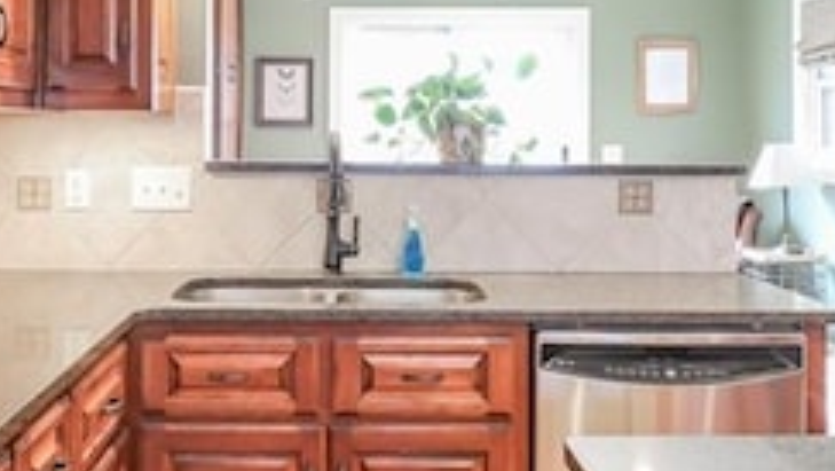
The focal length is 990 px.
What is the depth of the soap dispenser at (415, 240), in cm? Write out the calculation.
Edge pixels: (411, 210), (411, 278)
Actual size ≈ 18.8 cm
Size in the image = 278 − 210 = 68 px
Depth = focal length × actual size / size in the image = 990 × 18.8 / 68 = 273.7 cm
